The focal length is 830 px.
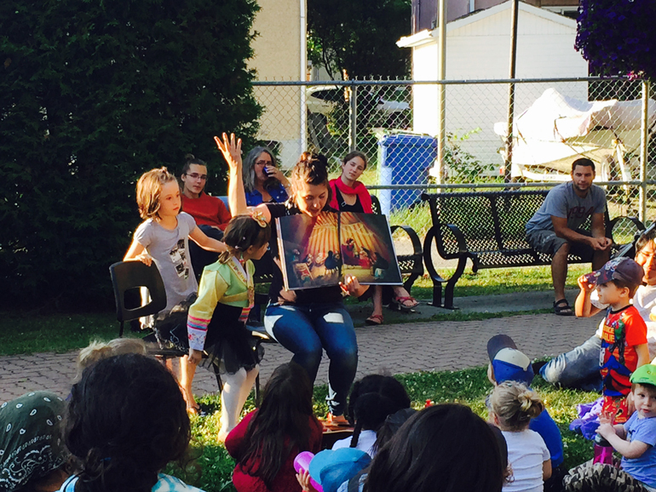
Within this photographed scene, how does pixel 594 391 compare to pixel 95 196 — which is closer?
pixel 594 391

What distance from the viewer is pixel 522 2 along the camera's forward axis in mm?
26297

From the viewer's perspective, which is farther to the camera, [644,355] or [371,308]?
[371,308]

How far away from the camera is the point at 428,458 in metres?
1.84

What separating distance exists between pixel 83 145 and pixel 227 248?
3.71m

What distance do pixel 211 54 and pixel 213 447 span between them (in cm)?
507

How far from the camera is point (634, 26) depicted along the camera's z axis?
798 cm

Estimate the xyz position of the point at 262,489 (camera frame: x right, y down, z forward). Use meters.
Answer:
(-0.28, 1.04, 3.54)

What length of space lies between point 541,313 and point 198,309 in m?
4.93

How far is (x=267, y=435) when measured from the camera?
11.7ft

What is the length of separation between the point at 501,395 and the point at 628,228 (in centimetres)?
872

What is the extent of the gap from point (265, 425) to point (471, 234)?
247 inches

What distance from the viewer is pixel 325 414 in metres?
5.39

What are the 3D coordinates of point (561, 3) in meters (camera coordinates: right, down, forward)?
(8.35, -8.65, 29.56)

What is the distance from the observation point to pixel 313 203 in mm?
4879

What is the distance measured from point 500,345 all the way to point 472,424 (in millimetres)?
2994

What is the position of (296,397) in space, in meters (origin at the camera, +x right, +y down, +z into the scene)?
(-0.14, 0.66, 3.61)

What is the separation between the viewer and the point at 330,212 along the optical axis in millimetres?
5051

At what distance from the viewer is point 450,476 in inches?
71.4

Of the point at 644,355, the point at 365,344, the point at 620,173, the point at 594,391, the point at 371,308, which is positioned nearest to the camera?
the point at 644,355

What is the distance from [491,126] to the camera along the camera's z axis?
24.1 meters

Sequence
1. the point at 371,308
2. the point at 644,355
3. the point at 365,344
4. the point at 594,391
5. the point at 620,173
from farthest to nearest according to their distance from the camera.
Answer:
the point at 620,173 > the point at 371,308 > the point at 365,344 > the point at 594,391 > the point at 644,355

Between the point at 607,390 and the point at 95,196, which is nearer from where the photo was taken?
the point at 607,390
